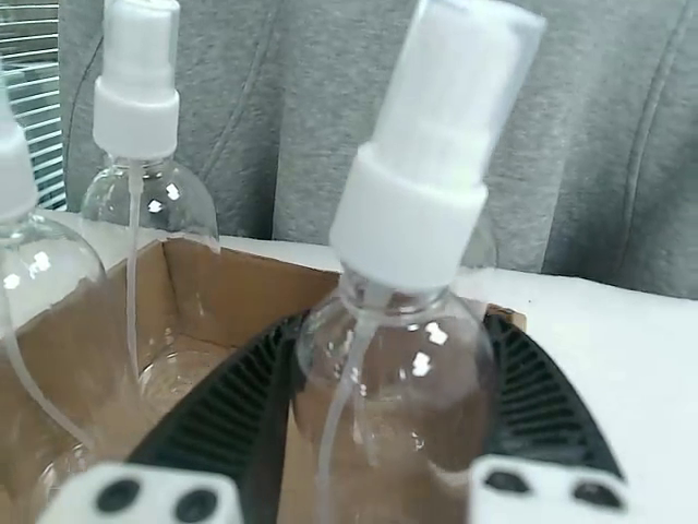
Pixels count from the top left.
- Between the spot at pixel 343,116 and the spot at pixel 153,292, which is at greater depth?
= spot at pixel 343,116
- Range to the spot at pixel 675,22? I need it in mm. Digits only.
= 246
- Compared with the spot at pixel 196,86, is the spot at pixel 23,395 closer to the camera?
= Yes.
